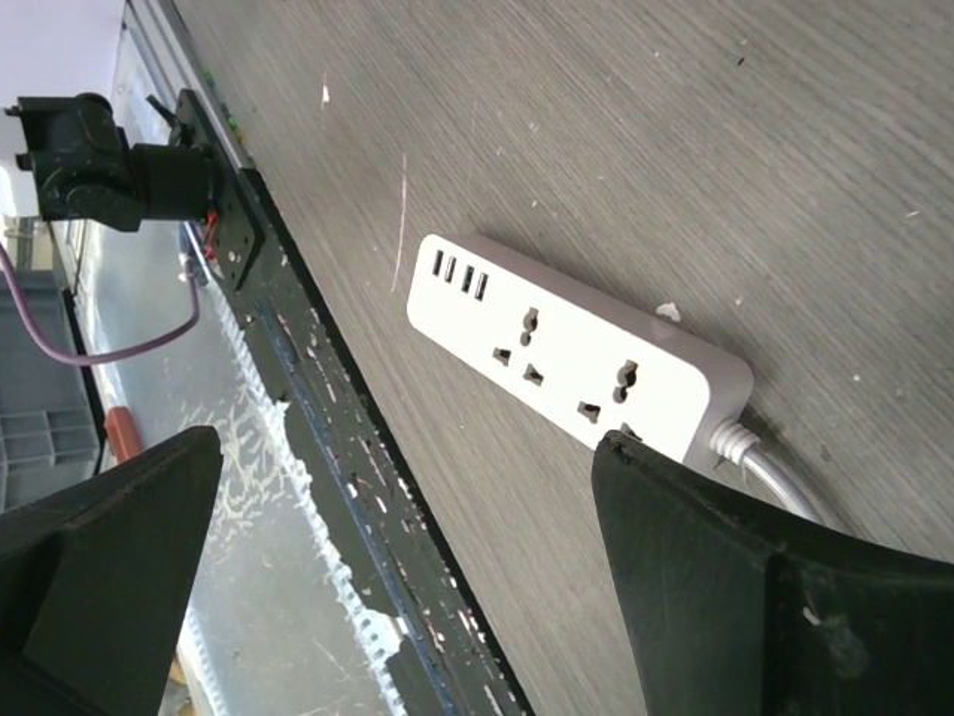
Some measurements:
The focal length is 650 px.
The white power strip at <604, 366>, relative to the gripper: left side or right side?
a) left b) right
b
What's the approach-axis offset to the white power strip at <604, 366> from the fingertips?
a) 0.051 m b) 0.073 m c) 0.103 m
b
